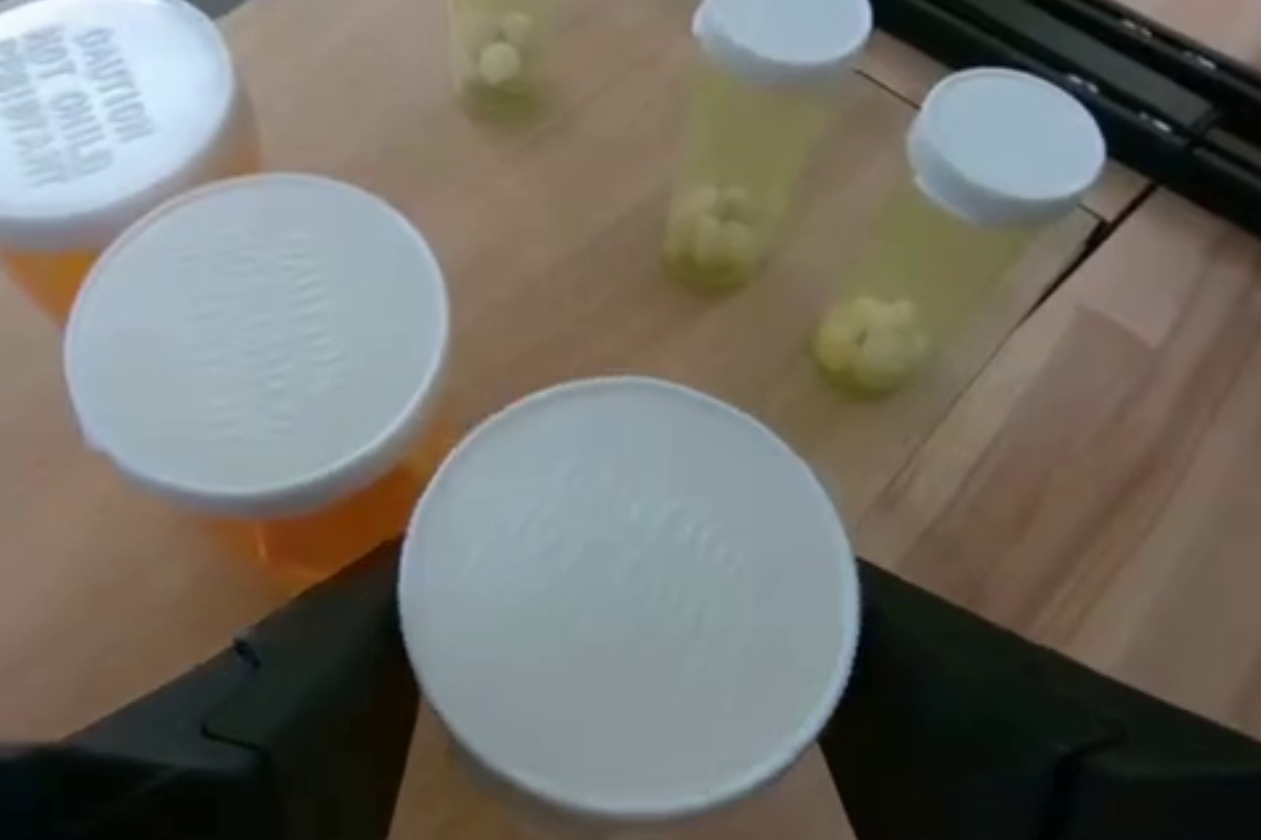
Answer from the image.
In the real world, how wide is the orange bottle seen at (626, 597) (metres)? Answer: 0.044m
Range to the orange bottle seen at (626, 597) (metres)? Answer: 0.082m
